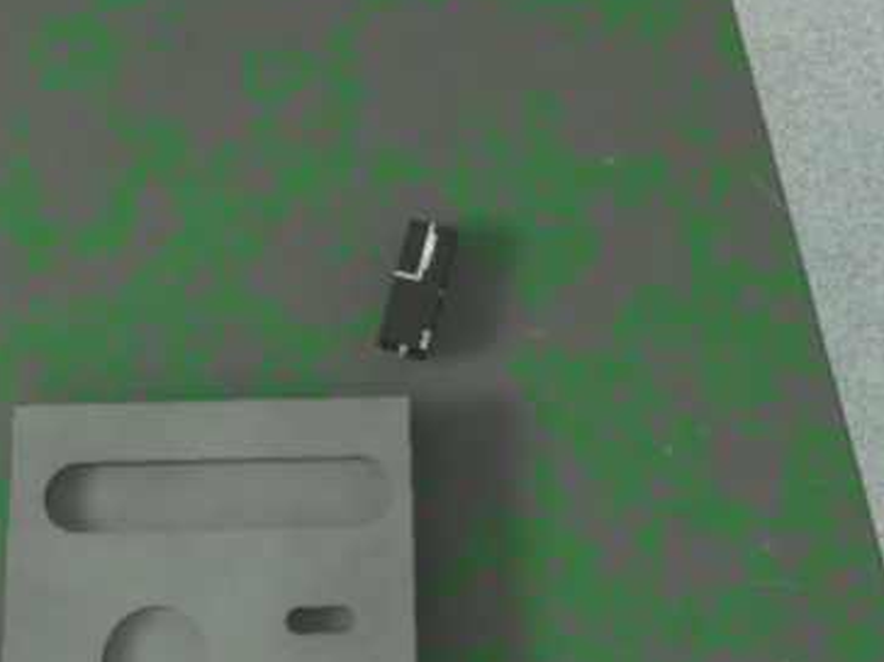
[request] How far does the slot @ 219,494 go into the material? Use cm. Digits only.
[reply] 0.8
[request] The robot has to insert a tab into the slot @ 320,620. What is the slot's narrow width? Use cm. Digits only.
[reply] 1.0
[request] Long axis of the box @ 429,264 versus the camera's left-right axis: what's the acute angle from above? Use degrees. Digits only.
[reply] 76
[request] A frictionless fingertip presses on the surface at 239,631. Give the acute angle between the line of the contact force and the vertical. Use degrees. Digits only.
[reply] 0
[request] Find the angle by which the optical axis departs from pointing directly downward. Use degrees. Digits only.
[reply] 18
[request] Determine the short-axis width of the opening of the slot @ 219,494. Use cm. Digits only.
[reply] 2.7
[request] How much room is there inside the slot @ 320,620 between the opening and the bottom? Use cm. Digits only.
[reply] 1.0
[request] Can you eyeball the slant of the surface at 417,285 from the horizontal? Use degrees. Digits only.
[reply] 0
